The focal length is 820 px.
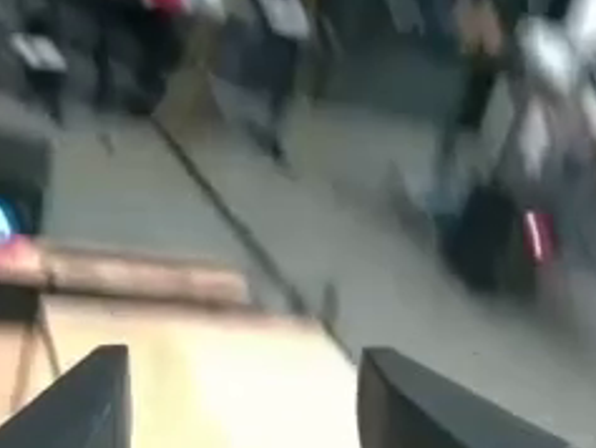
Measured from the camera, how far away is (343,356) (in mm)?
544

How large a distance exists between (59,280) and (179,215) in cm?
258.5

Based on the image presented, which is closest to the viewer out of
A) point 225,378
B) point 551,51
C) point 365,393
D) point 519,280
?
point 365,393

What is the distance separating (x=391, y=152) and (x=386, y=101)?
10.92 inches

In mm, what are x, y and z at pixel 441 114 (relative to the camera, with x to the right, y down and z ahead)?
(761, -594, 4621)

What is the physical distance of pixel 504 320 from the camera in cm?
336.8

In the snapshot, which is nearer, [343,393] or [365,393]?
[365,393]

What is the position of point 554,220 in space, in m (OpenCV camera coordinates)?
(1.042, -0.014, 3.553)

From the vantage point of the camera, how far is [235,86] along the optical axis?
4538 mm

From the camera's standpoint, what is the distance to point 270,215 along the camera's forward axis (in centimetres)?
370.0

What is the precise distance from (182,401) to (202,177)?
352.6 cm

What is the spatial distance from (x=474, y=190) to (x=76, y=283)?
3.038 metres

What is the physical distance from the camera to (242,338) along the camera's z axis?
52.1cm

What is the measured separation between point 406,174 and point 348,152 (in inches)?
14.60

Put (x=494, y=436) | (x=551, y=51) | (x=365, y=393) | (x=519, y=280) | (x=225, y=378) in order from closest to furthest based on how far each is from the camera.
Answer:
(x=494, y=436) < (x=365, y=393) < (x=225, y=378) < (x=519, y=280) < (x=551, y=51)

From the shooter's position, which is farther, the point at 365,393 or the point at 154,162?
the point at 154,162

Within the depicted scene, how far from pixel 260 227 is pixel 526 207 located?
1.088m

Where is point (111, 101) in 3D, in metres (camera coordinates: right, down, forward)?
(-1.016, -0.662, 4.379)

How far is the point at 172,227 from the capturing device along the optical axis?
10.544 feet

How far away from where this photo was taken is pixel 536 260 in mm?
3577

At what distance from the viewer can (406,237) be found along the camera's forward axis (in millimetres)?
3985

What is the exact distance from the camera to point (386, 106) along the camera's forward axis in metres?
4.634

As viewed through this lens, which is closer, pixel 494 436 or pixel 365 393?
pixel 494 436
